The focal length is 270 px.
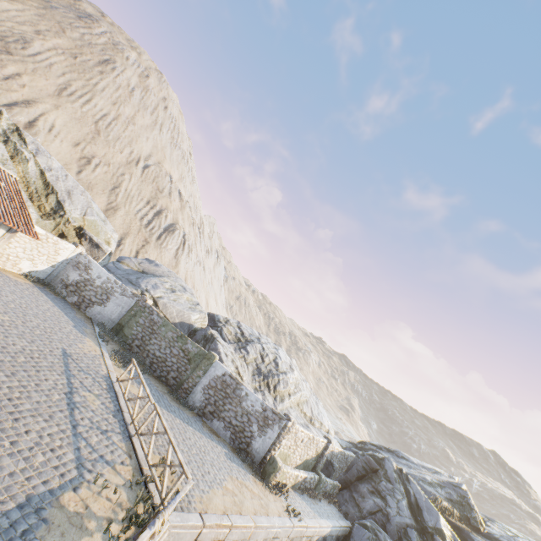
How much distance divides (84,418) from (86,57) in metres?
66.3

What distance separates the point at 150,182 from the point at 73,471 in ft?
179

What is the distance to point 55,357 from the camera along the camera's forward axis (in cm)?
1100

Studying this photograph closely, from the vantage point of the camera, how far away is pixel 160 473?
9.14 m

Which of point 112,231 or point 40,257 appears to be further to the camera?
point 112,231

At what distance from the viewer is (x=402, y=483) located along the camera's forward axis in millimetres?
19297

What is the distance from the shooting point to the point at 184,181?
243 ft

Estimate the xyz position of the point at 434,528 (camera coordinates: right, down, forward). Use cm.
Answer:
(1023, 1616, 1692)

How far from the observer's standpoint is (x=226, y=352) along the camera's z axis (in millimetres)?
20609

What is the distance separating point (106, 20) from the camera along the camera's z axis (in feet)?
213

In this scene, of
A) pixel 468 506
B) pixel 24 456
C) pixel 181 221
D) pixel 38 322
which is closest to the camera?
pixel 24 456

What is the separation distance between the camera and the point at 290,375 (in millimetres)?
26375

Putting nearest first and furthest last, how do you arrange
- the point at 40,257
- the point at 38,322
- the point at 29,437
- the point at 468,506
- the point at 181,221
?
the point at 29,437 → the point at 38,322 → the point at 40,257 → the point at 468,506 → the point at 181,221

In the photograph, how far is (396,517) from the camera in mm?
16656

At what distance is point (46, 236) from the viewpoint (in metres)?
16.5

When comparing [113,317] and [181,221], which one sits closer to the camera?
[113,317]

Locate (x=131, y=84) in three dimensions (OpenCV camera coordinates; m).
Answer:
(-30.43, -40.60, 59.19)

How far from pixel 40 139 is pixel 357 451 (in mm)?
50584

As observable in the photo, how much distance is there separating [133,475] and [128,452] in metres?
1.07

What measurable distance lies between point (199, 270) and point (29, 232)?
47483 mm

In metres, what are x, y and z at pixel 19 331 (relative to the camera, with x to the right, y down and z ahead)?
(-10.10, 2.46, 10.87)

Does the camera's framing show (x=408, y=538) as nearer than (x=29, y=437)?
No

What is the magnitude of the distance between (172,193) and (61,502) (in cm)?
5889
